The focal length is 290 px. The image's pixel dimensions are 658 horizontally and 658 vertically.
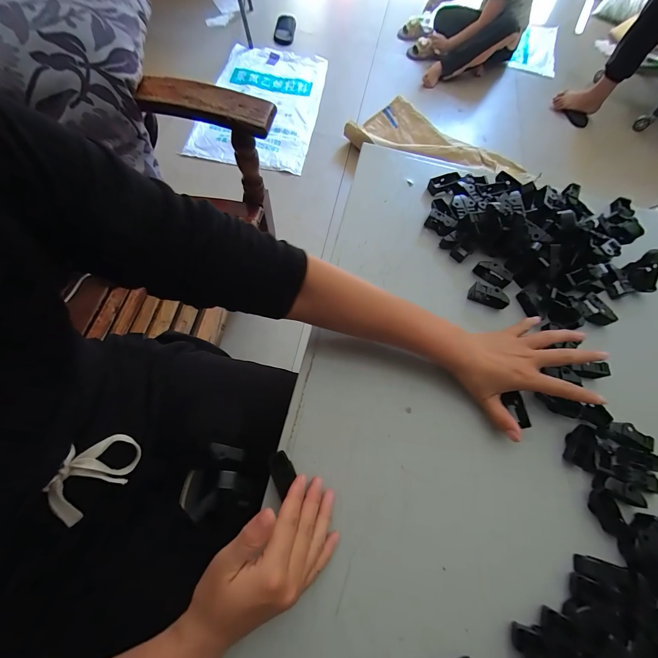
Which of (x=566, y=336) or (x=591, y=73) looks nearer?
(x=566, y=336)

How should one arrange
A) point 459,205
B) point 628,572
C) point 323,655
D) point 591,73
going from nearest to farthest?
1. point 323,655
2. point 628,572
3. point 459,205
4. point 591,73

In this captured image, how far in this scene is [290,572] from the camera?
0.772 feet

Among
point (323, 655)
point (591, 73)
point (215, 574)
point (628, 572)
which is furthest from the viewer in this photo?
point (591, 73)

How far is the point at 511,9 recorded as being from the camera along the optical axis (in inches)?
52.25

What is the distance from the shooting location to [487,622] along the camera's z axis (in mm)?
271

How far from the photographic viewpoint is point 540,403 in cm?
35.8

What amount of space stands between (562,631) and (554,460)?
0.483 feet

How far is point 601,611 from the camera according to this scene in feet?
0.887

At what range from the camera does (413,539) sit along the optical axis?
0.979ft

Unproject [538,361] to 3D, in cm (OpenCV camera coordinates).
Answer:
(23.2, 3.6, 32.5)

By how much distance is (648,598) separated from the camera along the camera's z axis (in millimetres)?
279

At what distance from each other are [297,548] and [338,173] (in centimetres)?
137.0

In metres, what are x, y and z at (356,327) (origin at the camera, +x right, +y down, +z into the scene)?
(0.029, -0.001, 0.314)

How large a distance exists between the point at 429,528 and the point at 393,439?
91mm

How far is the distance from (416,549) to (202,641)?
197 mm

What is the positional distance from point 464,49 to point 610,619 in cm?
206.9

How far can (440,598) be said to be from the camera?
0.278 m

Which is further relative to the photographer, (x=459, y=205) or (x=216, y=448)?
(x=459, y=205)

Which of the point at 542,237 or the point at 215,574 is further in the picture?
the point at 542,237

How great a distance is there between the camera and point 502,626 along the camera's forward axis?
0.883 ft

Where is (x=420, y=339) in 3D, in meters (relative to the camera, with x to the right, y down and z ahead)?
(0.097, 0.011, 0.311)

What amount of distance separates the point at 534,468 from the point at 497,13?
1983 mm
